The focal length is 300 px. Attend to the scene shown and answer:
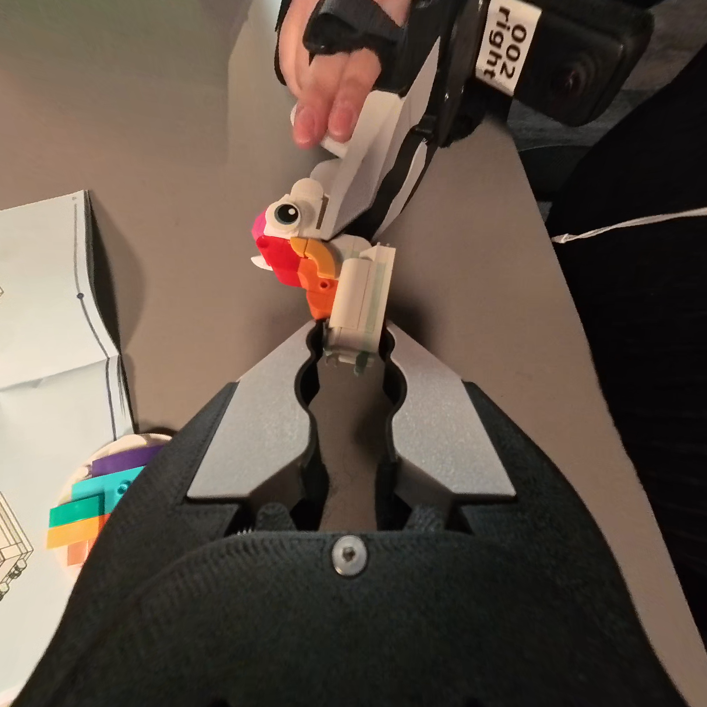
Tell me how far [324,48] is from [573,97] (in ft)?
0.443

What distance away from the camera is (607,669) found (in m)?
0.039

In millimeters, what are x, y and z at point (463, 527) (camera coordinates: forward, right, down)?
(62, 23, 36)

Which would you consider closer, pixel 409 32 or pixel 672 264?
pixel 409 32

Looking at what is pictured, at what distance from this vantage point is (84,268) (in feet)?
0.527

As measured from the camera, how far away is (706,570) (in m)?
0.141

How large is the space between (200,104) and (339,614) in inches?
12.34

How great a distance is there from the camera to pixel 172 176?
7.95 inches

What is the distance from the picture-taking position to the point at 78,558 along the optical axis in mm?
122

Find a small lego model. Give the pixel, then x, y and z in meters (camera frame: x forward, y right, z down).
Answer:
(329, 267), at (0.132, -0.011, -0.038)

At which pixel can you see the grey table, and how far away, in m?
(153,115), 0.219 m

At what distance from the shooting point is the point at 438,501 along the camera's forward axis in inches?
2.55

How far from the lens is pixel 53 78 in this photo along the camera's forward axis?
0.738 ft

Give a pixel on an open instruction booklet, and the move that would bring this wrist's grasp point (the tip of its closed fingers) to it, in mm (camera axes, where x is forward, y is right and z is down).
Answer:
[49, 298], offset (2, -158, -13)

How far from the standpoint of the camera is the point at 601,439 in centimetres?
16.1

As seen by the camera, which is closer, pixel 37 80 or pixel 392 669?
pixel 392 669

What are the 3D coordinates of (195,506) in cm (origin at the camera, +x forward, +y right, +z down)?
(6.2, -3.3, 3.2)

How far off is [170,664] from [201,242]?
0.650ft

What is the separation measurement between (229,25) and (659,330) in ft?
1.294

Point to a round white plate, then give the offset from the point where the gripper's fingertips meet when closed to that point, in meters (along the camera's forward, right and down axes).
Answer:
[76,474], offset (-0.016, -0.127, 0.071)

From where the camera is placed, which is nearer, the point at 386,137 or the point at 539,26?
the point at 386,137
